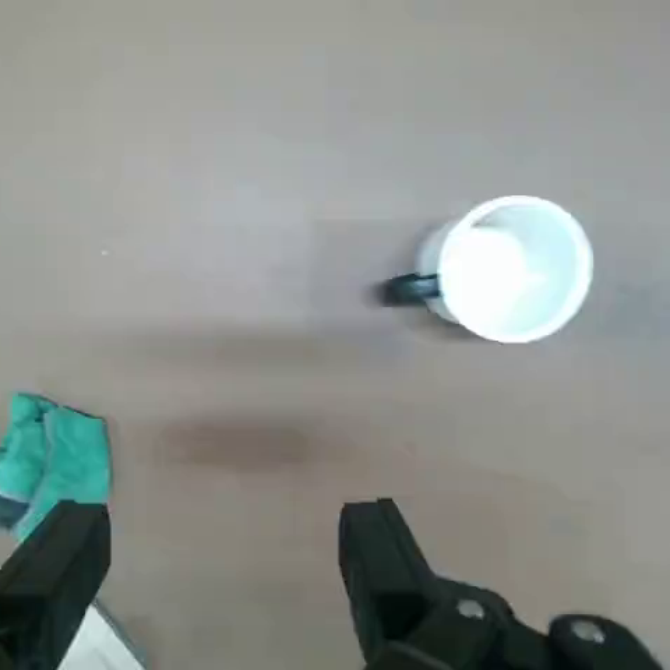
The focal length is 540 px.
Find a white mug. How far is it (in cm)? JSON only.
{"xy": [512, 270], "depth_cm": 40.8}
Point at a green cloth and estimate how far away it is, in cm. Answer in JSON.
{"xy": [41, 461], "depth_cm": 43.9}
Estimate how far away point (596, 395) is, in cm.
45.4
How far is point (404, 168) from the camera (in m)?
0.435
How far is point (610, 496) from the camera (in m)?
0.465
